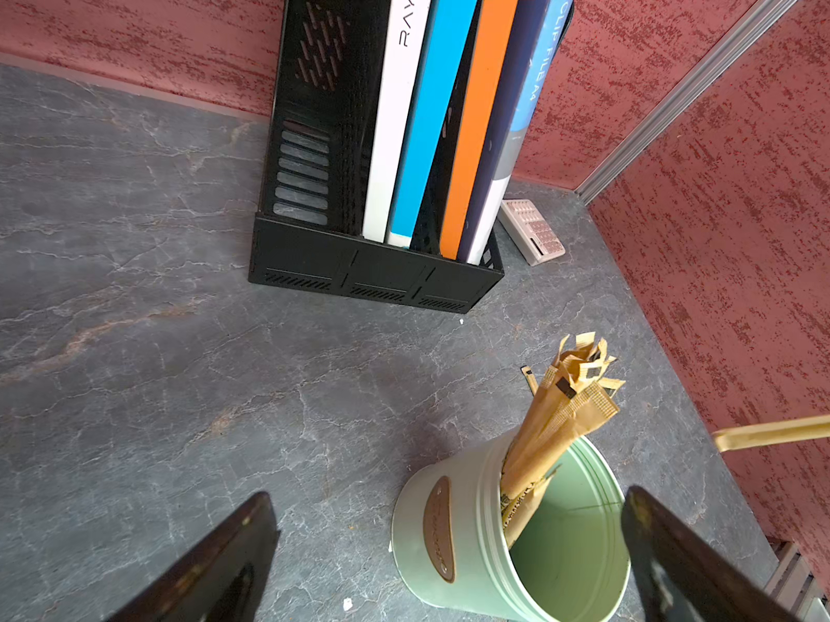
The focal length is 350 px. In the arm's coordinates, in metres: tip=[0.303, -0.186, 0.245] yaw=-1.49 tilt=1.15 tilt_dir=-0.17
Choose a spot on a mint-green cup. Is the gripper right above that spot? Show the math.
Mint-green cup: pixel (561, 577)
Going straight down, the gripper lands at: (297, 549)
Error right in the image ≈ 0.155 m
Error up in the image ≈ -0.018 m
Image right, in the arm's axes = (cos(yaw), sin(yaw)) = (cos(-1.49), sin(-1.49)) = (0.081, -0.997)
Image up, in the arm's axes = (-sin(yaw), cos(yaw)) = (0.997, 0.081)
Move = error right × image right + error up × image up = 0.155 × (0.081, -0.997) + (-0.018) × (0.997, 0.081) = (-0.005, -0.156) m
New position = tip + move = (0.303, -0.186) + (-0.005, -0.156) = (0.298, -0.342) m
Distance to move = √((-0.005)² + (-0.156)²) = 0.156 m
Lined up (within 0.02 m)? 0.156 ≥ 0.02, so no
